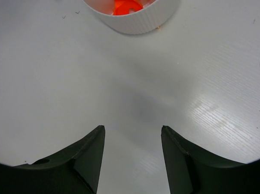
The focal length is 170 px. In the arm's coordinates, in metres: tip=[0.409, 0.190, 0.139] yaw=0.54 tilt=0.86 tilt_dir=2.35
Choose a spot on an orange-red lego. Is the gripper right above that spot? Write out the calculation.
Orange-red lego: at (126, 6)
Where the gripper would land: (157, 115)
Offset right in the picture ≈ -0.040 m
Offset up in the picture ≈ 0.169 m
Picture right, in the arm's axes = (cos(yaw), sin(yaw)) = (cos(0.54), sin(0.54)) = (0.858, 0.514)
Picture up, in the arm's axes = (-sin(yaw), cos(yaw)) = (-0.514, 0.858)
Move = offset right · picture right + offset up · picture up = -0.040 · (0.858, 0.514) + 0.169 · (-0.514, 0.858) = (-0.121, 0.124) m
Target = tip + move = (0.409, 0.190) + (-0.121, 0.124) = (0.288, 0.314) m
Length of the move = √((-0.121)² + 0.124²) = 0.173 m
Lined up (within 0.02 m)? 0.173 ≥ 0.02, so no
